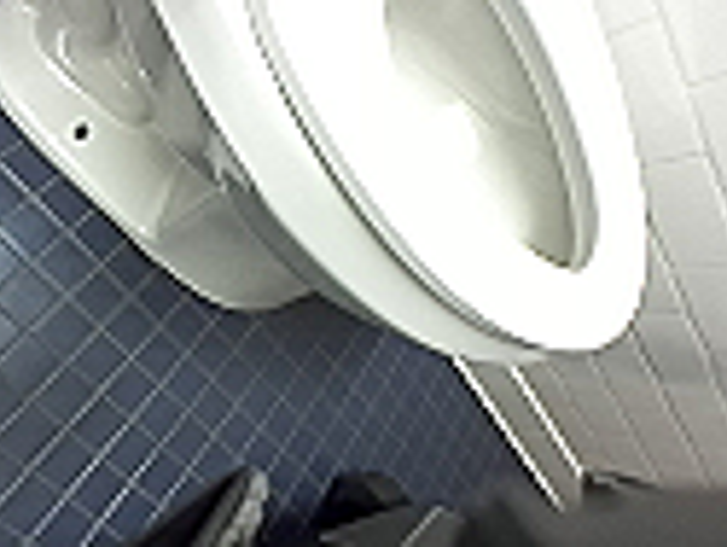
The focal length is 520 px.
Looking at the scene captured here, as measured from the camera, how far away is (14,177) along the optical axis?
0.55 m

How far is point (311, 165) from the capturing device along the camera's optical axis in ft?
0.99

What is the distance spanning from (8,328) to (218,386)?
261mm

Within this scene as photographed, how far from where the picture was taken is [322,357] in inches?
32.44

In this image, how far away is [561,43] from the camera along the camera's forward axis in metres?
0.43

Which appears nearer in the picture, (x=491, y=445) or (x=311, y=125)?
(x=311, y=125)

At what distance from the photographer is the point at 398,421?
91.9 centimetres

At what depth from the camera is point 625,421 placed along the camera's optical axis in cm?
94.1

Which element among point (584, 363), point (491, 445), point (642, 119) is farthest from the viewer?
point (491, 445)

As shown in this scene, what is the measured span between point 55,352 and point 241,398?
25.0cm

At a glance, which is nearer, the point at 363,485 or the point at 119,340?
the point at 119,340

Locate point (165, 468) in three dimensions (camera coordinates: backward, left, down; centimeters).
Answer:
(-62.3, 24.6, 24.2)

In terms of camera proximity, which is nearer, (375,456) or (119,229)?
(119,229)

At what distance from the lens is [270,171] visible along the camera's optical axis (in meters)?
0.29

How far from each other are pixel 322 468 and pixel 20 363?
451 mm

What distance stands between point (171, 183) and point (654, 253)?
0.64 metres

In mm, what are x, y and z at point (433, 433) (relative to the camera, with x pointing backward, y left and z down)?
(-978, -129, 299)

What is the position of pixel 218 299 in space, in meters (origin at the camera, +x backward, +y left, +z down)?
(-0.684, 0.195, 0.035)

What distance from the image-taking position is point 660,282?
74.6 cm

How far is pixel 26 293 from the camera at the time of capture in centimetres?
54.0

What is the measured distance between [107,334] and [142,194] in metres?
0.17

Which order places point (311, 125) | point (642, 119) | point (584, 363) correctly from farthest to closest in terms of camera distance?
point (584, 363)
point (642, 119)
point (311, 125)
